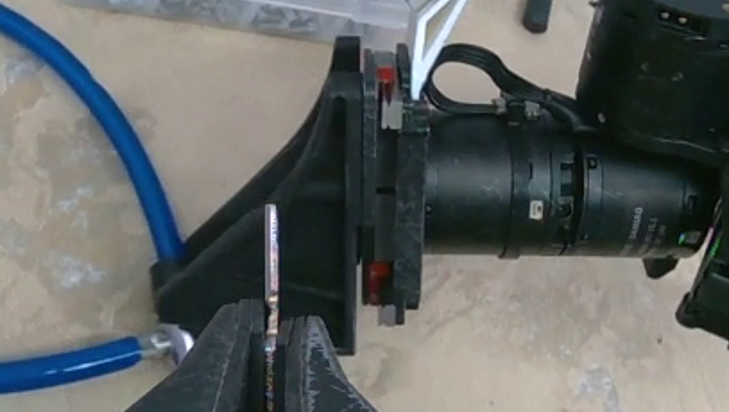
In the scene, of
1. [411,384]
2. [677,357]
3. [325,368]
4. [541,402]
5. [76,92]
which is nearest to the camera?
[325,368]

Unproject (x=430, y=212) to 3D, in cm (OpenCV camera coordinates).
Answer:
(2.2, 0.2, 26.4)

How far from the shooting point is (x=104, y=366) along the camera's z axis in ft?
0.985

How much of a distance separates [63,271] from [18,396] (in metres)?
0.055

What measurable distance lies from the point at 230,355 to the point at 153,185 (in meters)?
0.250

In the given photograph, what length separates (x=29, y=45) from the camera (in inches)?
13.70

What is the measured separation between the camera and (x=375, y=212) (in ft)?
0.849

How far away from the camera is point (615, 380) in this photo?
450 mm

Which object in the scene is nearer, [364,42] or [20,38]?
[20,38]

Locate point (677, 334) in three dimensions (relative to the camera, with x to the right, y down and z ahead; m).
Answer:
(0.192, 0.079, 0.489)

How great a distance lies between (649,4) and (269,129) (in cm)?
21.8

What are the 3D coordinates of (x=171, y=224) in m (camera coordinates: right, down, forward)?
(-0.087, 0.008, 0.343)

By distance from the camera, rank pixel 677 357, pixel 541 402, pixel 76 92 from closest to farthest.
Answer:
pixel 76 92 → pixel 541 402 → pixel 677 357

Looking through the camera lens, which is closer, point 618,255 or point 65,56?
point 618,255

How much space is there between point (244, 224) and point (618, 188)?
0.131 meters

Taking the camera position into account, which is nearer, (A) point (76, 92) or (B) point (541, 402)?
(A) point (76, 92)

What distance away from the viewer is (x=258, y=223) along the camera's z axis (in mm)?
279

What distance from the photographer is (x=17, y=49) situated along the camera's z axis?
350 mm

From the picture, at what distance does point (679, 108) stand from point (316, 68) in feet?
0.753

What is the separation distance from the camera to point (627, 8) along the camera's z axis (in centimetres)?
23.4

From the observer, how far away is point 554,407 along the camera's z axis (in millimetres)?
421

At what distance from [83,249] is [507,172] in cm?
18.5

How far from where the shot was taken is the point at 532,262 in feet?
1.490
